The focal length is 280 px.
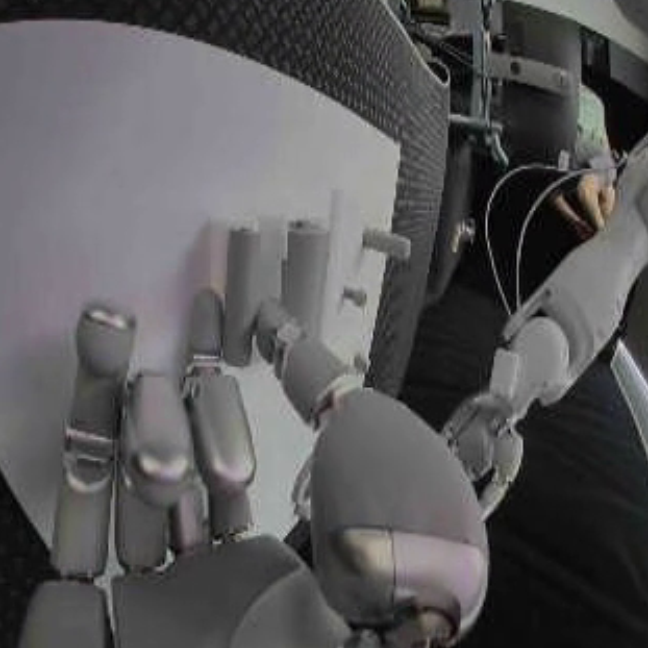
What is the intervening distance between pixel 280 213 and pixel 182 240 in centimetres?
6.7

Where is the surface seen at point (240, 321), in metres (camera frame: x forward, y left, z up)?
(0.125, 0.038, 0.001)

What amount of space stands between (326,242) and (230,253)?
5.6 cm

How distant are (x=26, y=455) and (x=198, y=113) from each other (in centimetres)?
13.6

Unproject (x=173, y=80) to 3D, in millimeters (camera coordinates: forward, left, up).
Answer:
(88, 55, 83)

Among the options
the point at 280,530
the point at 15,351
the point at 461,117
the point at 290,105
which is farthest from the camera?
the point at 461,117

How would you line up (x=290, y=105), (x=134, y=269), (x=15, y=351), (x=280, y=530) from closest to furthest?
(x=15, y=351), (x=134, y=269), (x=290, y=105), (x=280, y=530)

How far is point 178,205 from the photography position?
4.10 inches

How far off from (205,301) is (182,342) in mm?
20

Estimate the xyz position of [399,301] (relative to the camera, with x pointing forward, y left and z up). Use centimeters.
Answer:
(47.5, -12.7, 3.2)

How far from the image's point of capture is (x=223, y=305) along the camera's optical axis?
132mm

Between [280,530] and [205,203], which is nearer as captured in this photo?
[205,203]

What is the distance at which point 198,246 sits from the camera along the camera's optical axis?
118 millimetres

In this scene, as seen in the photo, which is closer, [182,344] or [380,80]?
[182,344]

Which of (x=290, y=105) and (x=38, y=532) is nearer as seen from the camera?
(x=38, y=532)

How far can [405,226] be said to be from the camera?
15.99 inches

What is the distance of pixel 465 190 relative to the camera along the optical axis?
1.297m

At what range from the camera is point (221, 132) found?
0.115 m

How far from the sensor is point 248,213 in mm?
141

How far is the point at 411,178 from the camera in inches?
15.31

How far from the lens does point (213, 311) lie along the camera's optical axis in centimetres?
12.3

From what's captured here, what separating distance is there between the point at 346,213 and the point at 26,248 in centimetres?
21.3

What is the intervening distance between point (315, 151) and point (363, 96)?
9.2cm
